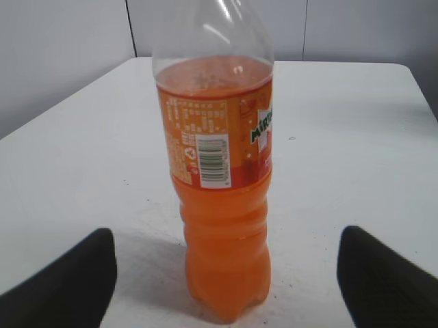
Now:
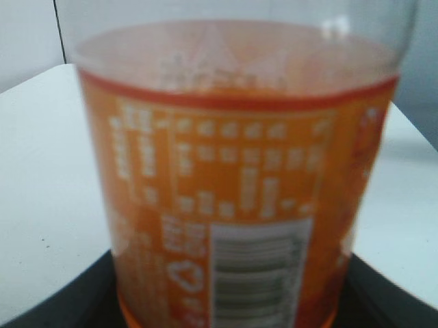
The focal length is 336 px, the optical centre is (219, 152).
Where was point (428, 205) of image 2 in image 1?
[410, 166]
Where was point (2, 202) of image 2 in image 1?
[101, 159]
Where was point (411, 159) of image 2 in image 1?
[411, 132]
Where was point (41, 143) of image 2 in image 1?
[122, 120]
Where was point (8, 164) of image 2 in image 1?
[102, 135]
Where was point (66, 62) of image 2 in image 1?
[136, 56]
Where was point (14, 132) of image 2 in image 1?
[102, 112]
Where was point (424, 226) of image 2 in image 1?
[400, 181]
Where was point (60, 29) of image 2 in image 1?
[131, 28]
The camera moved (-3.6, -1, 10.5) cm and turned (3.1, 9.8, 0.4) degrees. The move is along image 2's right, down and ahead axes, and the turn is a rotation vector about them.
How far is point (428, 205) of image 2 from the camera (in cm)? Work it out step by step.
Same point in image 1: (410, 166)
Lens distortion: small
With the camera's turn undone = (410, 166) rotated by (-3.1, -9.8, -0.4) degrees = (341, 181)
Parallax in x = 341 − 428 = -87 px
Pixels from centre = 341 − 219 = 122 px
Depth = (focal length × move right − pixels from centre × move ahead) / parallax = (336 × (-3.6) − 122 × 10.5) / (-87) = (-1209.6 − 1281) / (-87) = -2490.6 / (-87) = 28.6 cm
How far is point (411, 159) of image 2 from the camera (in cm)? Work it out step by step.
Same point in image 1: (411, 132)
Lens distortion: small
With the camera's turn undone = (411, 132) rotated by (-3.1, -9.8, -0.4) degrees = (341, 150)
Parallax in x = 341 − 411 = -70 px
Pixels from centre = 341 − 219 = 122 px
Depth = (focal length × move right − pixels from centre × move ahead) / parallax = (336 × (-3.6) − 122 × 10.5) / (-70) = (-1209.6 − 1281) / (-70) = -2490.6 / (-70) = 35.6 cm
